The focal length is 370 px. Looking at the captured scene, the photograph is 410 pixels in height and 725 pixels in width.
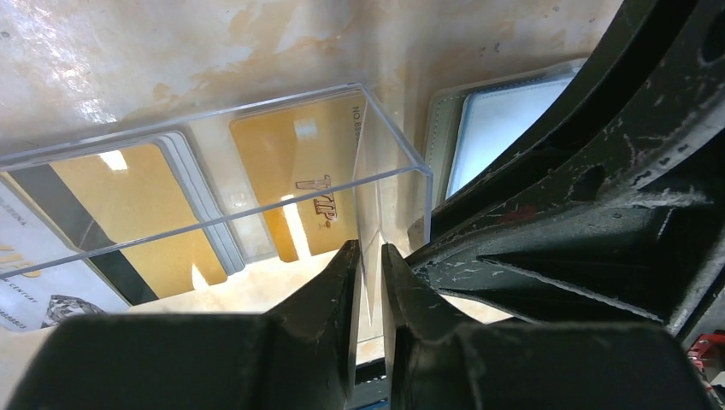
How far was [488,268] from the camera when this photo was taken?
4.76 inches

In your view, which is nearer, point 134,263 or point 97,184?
point 97,184

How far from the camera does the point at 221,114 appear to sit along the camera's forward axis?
5.66 inches

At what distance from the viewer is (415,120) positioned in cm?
17.2

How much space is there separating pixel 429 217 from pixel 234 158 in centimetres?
8.6

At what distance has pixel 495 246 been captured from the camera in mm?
112

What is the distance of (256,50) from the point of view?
0.434ft

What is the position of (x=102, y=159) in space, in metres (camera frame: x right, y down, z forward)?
(-0.101, -0.017, 0.139)

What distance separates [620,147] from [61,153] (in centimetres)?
17.6

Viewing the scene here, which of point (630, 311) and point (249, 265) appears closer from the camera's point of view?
point (630, 311)

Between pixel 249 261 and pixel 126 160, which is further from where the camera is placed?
pixel 249 261

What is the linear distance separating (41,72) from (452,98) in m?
0.14

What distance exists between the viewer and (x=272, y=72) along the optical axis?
139 mm

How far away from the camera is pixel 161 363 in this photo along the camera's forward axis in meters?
0.03

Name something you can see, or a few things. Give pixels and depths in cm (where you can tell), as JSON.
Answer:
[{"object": "credit cards", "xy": [295, 162], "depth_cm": 16.0}, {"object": "box", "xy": [389, 162]}]

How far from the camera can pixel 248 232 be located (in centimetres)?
18.8

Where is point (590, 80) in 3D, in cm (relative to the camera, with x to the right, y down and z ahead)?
(5.8, -3.2, 9.5)

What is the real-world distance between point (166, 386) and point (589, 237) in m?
0.10
